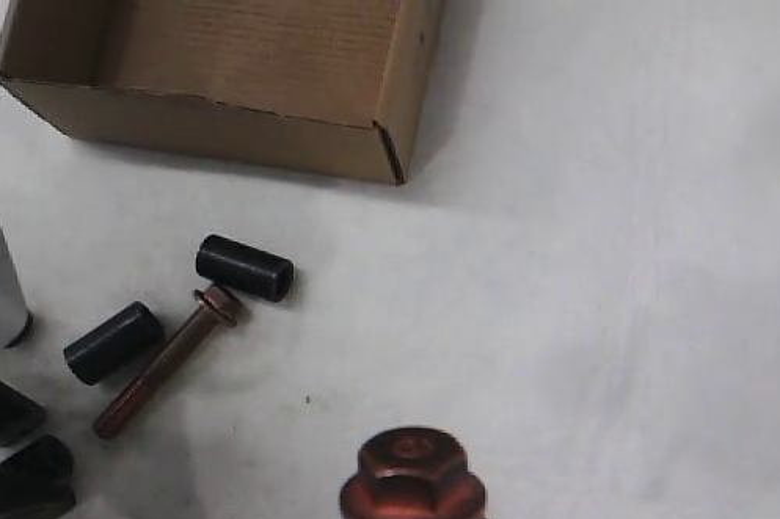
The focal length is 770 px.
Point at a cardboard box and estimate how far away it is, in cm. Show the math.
Pixel: (198, 127)
Endpoints: (1, 33), (425, 94)
Size in pixels = √((425 − 1)² + (94 − 33)²) = 428 px
True size ≈ 15.2 cm
Depth = focal length × true size ÷ size in pixels = 770 × 15.2 ÷ 428 = 27.3 cm
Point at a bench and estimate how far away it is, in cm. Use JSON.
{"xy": [683, 314], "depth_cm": 28.0}
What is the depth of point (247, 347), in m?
0.29
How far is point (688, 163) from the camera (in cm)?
28.8
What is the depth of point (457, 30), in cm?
30.7
